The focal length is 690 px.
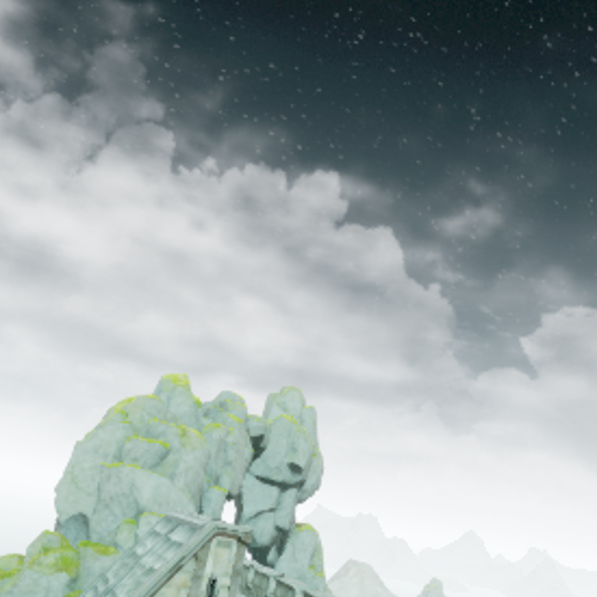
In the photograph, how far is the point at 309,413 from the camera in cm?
5937

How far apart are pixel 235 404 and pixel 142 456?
518 inches

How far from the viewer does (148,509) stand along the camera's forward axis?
117 feet

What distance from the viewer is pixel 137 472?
119 feet

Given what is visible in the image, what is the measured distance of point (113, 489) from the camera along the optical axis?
36146 millimetres

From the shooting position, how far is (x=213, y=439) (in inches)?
1728

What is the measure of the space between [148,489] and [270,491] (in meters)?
19.3

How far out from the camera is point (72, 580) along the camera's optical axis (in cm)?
3298

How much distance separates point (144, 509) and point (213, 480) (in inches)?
322

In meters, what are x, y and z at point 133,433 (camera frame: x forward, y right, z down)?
(39.33, -9.30, 8.21)

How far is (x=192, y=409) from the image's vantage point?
46176 mm

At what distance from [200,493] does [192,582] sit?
18.3m

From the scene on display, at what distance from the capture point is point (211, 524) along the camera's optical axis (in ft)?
68.9

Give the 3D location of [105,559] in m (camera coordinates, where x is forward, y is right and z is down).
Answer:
(33.76, -9.69, 13.51)

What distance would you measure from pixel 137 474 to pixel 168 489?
1.87m

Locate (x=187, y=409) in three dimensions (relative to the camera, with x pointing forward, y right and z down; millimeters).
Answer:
(46070, -7277, 8030)

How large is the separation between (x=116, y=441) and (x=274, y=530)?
66.6 feet

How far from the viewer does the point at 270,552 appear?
54652 millimetres
